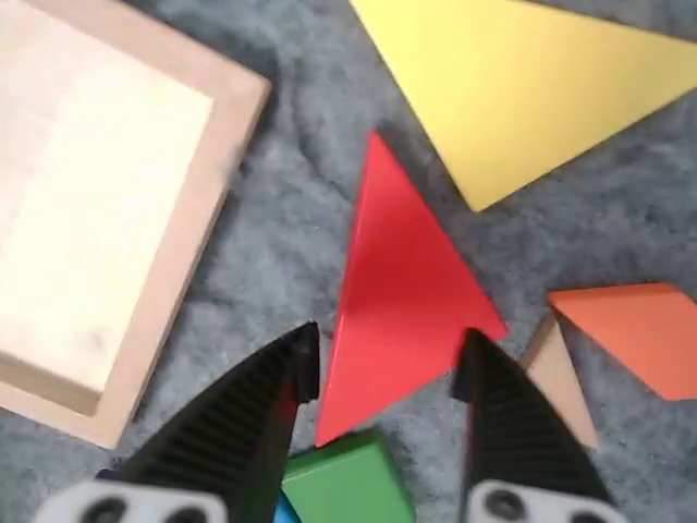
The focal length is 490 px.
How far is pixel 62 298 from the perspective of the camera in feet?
0.47

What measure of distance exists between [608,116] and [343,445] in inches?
4.69

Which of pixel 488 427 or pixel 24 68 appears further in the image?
pixel 24 68

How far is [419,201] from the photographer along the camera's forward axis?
12.5 centimetres

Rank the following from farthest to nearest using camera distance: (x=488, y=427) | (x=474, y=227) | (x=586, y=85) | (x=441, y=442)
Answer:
(x=441, y=442) → (x=474, y=227) → (x=586, y=85) → (x=488, y=427)

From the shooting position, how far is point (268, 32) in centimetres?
12.0

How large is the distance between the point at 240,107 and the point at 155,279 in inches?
2.02

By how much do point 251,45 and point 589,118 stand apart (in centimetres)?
8.3

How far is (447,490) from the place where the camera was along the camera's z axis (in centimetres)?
16.7

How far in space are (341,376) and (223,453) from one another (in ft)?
0.21

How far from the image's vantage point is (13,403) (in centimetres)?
14.7

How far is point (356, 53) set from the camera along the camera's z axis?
0.12 metres

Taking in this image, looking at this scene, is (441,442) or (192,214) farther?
(441,442)

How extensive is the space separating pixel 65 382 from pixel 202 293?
0.05 m

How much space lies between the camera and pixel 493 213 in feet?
0.44

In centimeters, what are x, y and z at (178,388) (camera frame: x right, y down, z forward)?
(-5.7, 4.0, 15.5)

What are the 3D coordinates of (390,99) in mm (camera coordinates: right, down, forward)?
(8, -41, 125)

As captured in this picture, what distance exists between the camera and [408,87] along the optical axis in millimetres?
115

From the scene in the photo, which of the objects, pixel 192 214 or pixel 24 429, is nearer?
pixel 192 214

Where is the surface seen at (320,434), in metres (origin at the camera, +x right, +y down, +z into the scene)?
(-0.012, 0.053, 0.151)

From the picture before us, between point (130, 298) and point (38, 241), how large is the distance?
0.094 feet

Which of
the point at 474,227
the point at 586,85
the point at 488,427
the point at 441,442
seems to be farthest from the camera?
the point at 441,442

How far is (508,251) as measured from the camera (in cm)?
13.8
